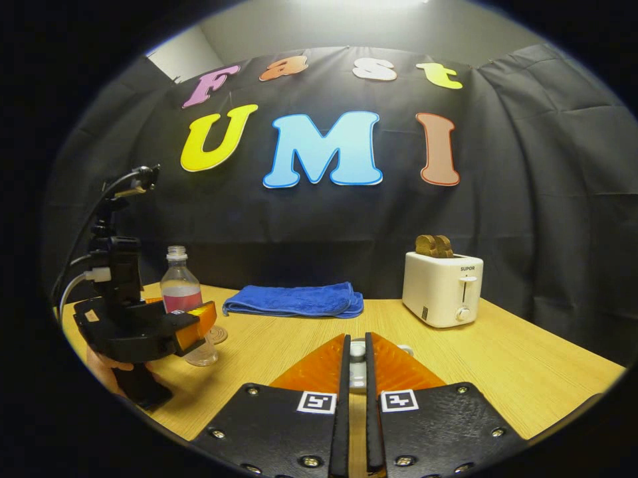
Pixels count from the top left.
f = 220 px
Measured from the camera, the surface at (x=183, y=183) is 64.8 cm away.
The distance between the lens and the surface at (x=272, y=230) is 62.6 cm.
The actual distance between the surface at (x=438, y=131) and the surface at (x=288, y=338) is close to 82.4 cm.
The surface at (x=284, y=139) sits 60.8 cm from the camera.
